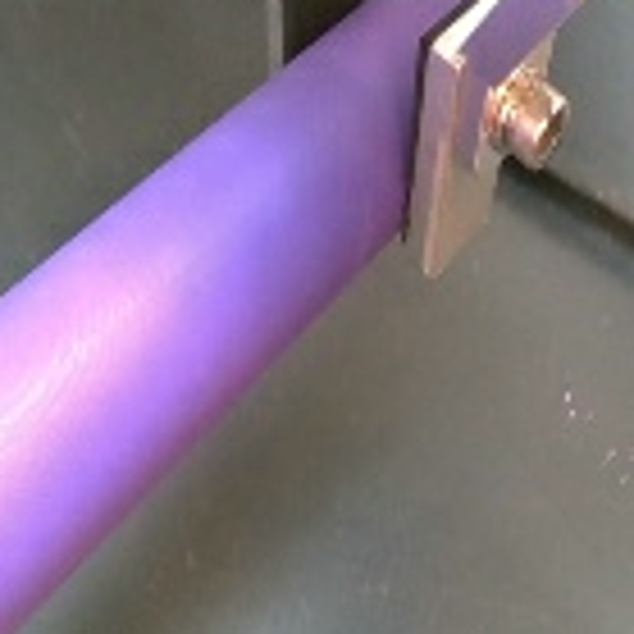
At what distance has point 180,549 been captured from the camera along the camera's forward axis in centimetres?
19.3

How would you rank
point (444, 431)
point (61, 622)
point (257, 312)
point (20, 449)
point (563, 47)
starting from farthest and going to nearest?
point (563, 47), point (444, 431), point (61, 622), point (257, 312), point (20, 449)

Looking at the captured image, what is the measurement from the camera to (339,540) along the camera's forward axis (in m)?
0.192

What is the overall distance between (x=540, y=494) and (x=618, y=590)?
26 mm

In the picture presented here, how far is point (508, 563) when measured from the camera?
7.38 inches

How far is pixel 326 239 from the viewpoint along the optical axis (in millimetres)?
138

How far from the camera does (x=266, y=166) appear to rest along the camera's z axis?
0.134 meters

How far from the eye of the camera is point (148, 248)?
0.408ft

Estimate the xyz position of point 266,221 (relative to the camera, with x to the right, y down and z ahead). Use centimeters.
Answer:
(-0.9, -1.3, 13.2)

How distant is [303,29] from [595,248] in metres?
0.126

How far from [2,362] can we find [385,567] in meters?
0.110

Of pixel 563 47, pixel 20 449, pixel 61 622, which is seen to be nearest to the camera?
pixel 20 449

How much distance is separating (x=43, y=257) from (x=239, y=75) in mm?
78

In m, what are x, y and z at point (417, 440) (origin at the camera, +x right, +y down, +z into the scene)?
(0.029, 0.026, 0.205)

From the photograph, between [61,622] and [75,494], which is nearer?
[75,494]

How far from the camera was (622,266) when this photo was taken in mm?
230

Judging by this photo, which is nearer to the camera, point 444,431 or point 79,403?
point 79,403

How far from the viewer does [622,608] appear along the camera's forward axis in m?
0.181

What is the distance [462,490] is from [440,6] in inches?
3.85

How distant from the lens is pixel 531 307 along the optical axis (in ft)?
0.735

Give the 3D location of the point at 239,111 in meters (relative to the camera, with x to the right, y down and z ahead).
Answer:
(-0.015, -0.031, 0.142)

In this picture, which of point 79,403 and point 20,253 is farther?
point 20,253

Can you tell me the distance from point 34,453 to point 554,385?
0.497 ft
